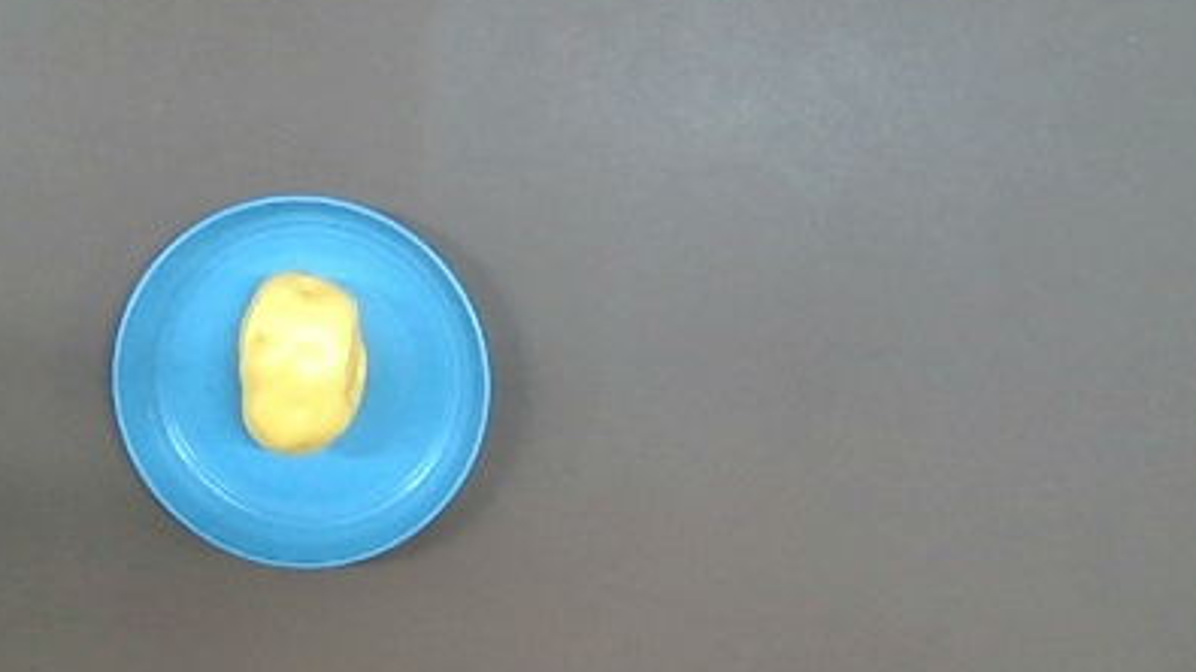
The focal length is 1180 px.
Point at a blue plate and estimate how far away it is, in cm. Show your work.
Pixel: (343, 504)
Opposite edges: (113, 382), (488, 382)
Size in the image = 488 − 113 = 375 px
Actual size ≈ 19.8 cm
Distance from the camera = focal length × actual size / size in the image = 1180 × 19.8 / 375 = 62.3 cm
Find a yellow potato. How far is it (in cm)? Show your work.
Pixel: (304, 352)
Opposite edges: (302, 273), (302, 452)
Size in the image = 452 − 273 = 179 px
Actual size ≈ 9.1 cm
Distance from the camera = focal length × actual size / size in the image = 1180 × 9.1 / 179 = 60.0 cm
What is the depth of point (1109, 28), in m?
0.611
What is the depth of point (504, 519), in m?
0.651
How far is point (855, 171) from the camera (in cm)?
62.2
